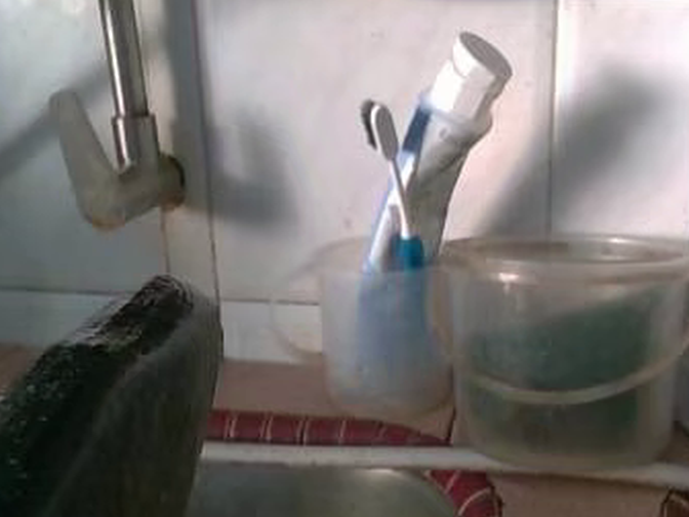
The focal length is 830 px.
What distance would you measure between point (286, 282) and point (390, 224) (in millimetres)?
118

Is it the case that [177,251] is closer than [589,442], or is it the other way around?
[589,442]

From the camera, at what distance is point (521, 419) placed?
342 mm

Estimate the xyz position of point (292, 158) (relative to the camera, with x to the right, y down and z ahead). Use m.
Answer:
(-0.027, -0.055, 0.459)

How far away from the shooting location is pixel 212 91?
460 millimetres

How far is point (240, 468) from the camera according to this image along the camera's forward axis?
0.411 m

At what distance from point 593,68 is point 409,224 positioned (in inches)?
5.02

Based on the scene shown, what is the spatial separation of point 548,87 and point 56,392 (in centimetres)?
38.0

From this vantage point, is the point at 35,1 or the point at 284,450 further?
the point at 35,1

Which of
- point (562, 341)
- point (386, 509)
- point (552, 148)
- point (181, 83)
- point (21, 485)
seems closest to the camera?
point (21, 485)

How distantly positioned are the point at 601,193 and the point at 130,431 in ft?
1.258

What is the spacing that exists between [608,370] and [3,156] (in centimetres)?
36.7

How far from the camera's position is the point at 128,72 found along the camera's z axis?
43.6cm

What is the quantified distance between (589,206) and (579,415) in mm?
135

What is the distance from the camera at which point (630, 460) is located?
337mm

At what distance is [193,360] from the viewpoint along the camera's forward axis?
0.298 ft

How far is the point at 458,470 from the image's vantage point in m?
0.368

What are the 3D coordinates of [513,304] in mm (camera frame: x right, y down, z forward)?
(69, 19, 329)

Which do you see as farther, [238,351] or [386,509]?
[238,351]

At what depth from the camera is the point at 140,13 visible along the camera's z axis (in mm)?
454

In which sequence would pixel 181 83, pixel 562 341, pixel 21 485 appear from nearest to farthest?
pixel 21 485, pixel 562 341, pixel 181 83

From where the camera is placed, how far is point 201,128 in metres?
0.467

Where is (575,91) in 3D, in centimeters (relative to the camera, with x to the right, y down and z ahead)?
(11.8, -8.5, 41.2)
